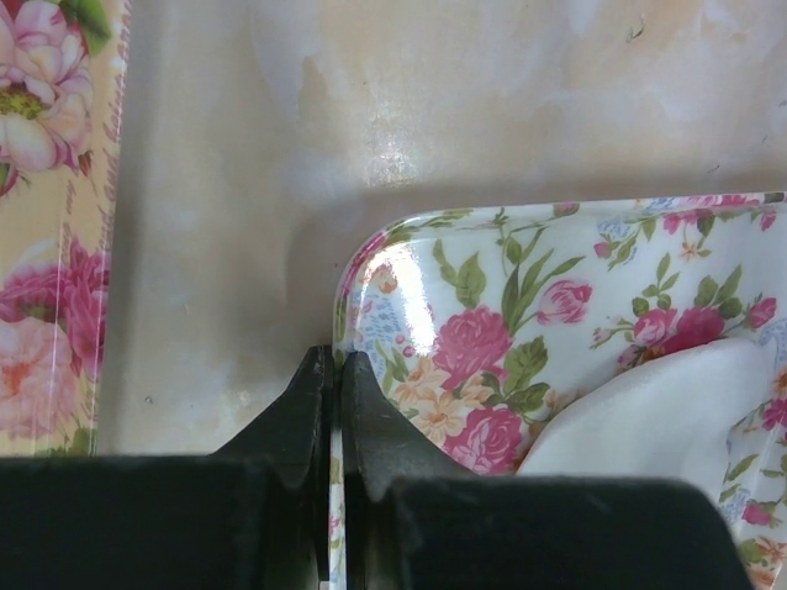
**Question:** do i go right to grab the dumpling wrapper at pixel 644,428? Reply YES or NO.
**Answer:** YES

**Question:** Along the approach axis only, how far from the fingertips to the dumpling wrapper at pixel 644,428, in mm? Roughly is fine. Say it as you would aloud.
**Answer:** Six millimetres

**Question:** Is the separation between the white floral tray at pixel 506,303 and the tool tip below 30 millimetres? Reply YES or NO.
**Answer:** NO

